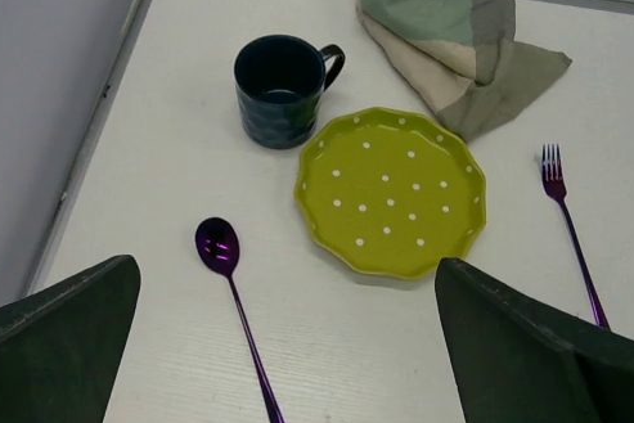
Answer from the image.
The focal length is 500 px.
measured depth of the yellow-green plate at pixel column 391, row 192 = 513 mm
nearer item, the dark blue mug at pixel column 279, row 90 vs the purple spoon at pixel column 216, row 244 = the purple spoon
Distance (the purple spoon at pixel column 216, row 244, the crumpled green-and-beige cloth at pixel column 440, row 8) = 360 mm
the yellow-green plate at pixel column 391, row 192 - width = 189 mm
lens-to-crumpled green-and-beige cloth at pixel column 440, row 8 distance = 560 mm
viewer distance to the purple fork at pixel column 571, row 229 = 508 mm
